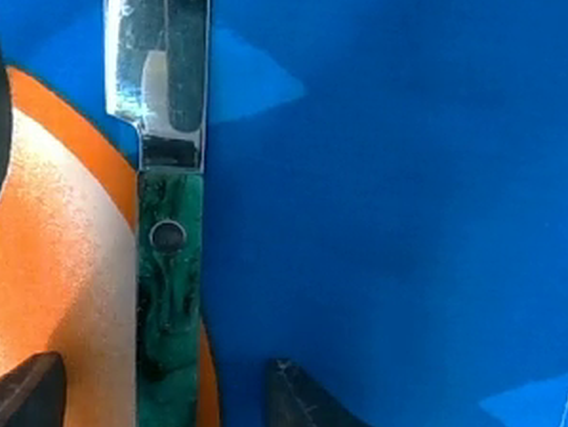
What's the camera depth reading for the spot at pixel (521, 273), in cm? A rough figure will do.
14 cm
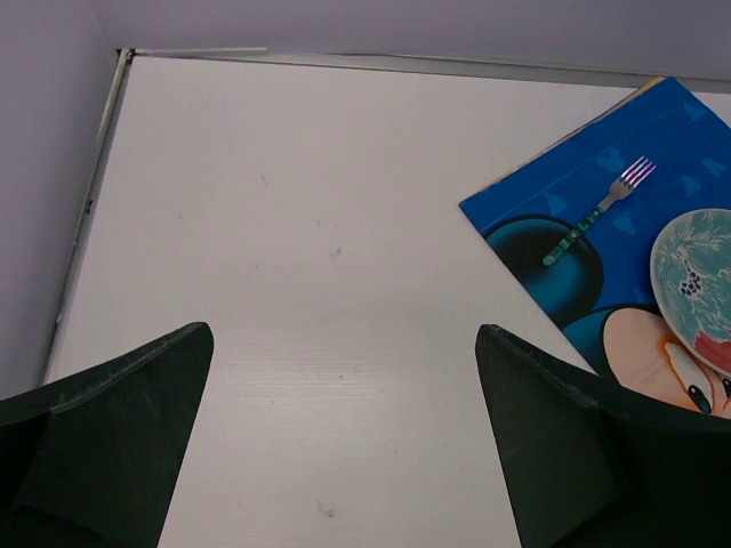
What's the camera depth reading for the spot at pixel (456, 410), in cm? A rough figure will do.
46 cm
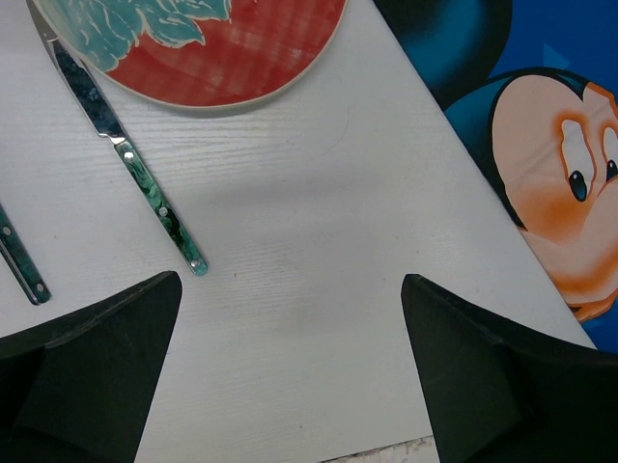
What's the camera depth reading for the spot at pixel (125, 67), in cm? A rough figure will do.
25 cm
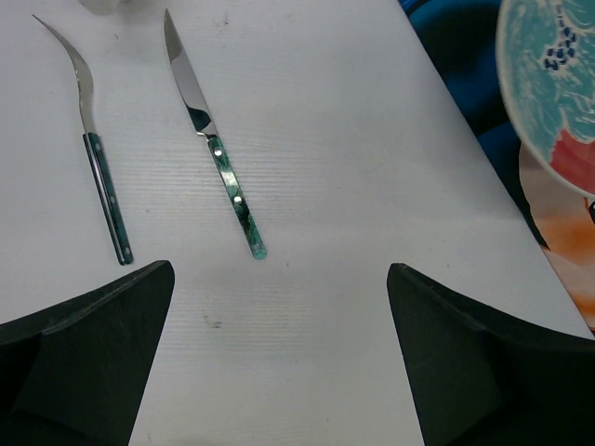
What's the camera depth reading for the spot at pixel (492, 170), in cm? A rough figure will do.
37 cm
